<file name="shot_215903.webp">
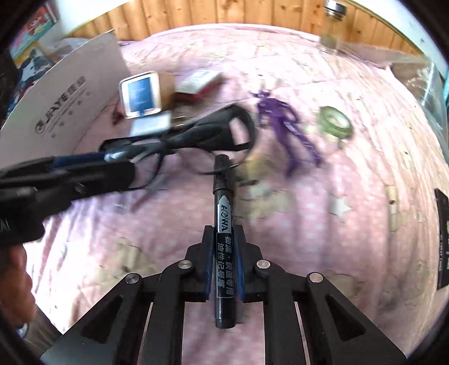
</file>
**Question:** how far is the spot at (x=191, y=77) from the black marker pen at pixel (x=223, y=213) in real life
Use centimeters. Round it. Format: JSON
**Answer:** {"value_cm": 20}

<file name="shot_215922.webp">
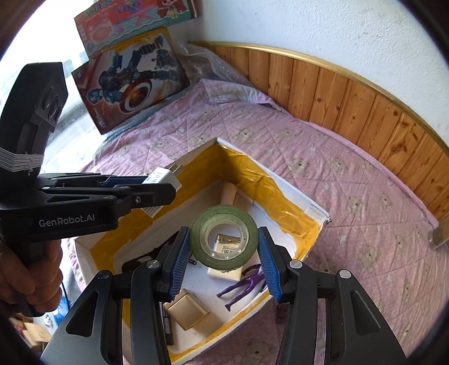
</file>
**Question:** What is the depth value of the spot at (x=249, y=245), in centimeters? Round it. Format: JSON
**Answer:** {"value_cm": 11}

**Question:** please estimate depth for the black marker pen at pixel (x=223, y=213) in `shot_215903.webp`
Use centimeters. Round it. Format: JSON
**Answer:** {"value_cm": 12}

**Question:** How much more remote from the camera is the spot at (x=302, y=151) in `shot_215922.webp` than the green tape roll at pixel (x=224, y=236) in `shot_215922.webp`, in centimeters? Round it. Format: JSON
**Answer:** {"value_cm": 15}

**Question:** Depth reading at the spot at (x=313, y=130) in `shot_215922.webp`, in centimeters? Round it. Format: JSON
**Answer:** {"value_cm": 49}

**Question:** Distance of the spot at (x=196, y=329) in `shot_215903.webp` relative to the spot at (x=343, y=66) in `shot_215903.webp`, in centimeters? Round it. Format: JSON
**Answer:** {"value_cm": 55}

